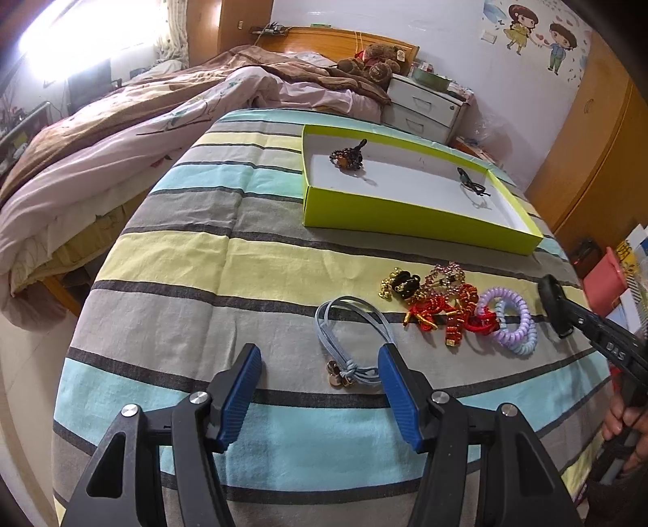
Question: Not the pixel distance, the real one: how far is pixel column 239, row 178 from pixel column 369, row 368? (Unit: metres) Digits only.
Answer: 0.190

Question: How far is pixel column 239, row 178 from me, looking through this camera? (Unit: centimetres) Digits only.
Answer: 20.5

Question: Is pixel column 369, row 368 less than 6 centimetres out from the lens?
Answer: No

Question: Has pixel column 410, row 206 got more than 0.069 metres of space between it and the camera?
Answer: Yes

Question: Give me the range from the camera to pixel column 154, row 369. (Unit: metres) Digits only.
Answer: 0.102

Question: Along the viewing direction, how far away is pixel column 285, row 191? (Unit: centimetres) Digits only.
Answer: 20.4

